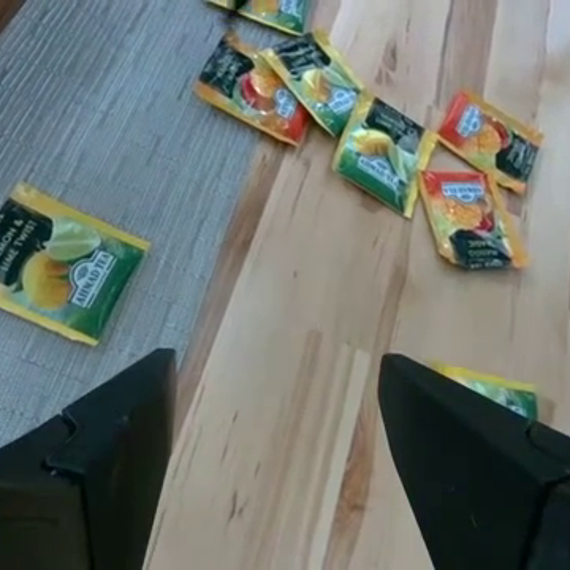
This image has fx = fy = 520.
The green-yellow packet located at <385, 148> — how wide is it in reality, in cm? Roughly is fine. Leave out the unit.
6
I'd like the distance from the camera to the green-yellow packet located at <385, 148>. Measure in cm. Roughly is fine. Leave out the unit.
35
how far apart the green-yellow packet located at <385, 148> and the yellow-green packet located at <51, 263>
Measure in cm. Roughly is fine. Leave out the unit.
23
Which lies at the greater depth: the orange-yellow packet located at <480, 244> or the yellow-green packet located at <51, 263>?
orange-yellow packet
